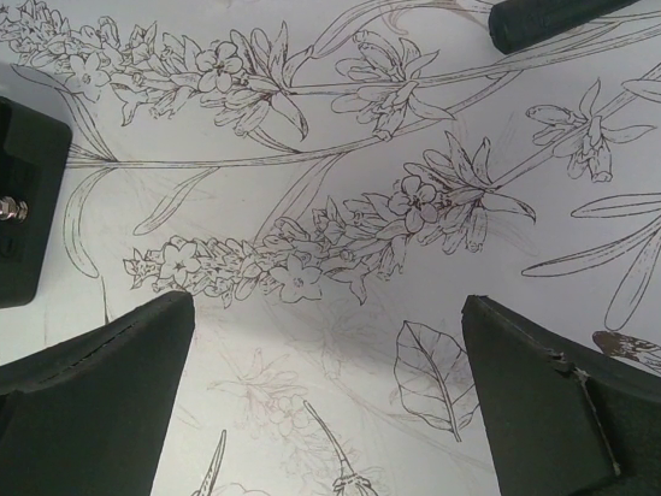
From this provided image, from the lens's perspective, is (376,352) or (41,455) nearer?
(41,455)

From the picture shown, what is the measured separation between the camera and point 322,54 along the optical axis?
0.641ft

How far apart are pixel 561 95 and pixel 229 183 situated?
0.451 feet

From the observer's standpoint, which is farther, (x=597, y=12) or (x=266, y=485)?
(x=266, y=485)

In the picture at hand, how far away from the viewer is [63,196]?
210 mm

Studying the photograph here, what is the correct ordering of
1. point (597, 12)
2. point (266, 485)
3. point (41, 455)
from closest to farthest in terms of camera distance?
1. point (41, 455)
2. point (597, 12)
3. point (266, 485)

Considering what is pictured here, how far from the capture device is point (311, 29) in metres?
0.20

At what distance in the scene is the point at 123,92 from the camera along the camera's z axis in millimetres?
207

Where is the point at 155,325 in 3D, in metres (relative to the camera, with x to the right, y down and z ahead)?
(-0.044, 0.020, 0.119)

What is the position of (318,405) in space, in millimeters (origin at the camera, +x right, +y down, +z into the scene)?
(-5, 64, 192)

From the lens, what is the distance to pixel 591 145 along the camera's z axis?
180mm

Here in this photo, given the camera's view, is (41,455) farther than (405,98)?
No

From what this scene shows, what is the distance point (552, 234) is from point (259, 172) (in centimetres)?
11.9

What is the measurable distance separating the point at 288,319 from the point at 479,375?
0.279 ft

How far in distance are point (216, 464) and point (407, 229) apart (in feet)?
0.41

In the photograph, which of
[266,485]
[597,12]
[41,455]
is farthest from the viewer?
[266,485]

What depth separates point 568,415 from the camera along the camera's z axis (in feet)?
0.28

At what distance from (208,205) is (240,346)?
61 millimetres

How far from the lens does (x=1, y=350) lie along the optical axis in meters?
0.21

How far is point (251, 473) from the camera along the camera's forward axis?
19.5cm

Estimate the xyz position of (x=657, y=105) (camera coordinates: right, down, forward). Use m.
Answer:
(0.125, -0.054, 0.177)

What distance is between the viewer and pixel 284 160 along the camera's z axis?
197mm

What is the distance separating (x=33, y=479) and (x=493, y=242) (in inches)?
6.34
